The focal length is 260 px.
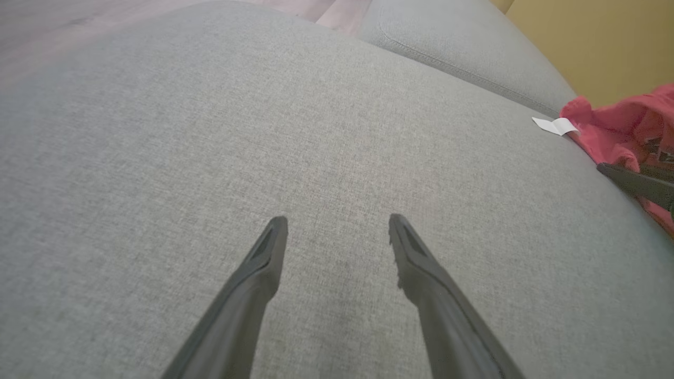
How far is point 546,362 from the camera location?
0.426 feet

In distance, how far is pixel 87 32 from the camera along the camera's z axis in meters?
0.79

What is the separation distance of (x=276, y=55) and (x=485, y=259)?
245mm

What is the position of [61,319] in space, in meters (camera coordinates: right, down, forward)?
(-0.109, 0.047, 0.095)

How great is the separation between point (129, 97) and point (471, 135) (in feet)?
0.89

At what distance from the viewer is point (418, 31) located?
1.674 ft

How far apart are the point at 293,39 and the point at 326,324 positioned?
0.28m

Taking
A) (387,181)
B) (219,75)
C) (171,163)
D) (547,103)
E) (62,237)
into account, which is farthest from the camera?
(547,103)

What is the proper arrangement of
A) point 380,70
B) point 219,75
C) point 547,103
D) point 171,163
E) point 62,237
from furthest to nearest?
point 547,103 → point 380,70 → point 219,75 → point 171,163 → point 62,237

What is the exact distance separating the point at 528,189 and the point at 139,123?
0.937ft

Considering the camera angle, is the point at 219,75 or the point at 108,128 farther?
the point at 219,75

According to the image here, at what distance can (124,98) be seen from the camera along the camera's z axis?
6.54 inches

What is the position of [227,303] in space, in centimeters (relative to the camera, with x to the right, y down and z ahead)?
(-2.9, 2.7, 6.8)

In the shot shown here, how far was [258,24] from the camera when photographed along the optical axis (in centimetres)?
28.7

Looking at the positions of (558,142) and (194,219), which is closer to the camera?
(194,219)

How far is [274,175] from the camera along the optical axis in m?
0.15

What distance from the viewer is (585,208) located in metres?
0.21

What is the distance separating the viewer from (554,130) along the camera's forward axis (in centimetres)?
30.1

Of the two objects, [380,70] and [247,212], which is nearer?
[247,212]

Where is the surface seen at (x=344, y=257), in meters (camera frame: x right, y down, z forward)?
(0.004, 0.030, 0.136)

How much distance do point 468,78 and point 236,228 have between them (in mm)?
554

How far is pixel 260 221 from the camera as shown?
136 mm

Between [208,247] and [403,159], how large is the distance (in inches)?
5.46
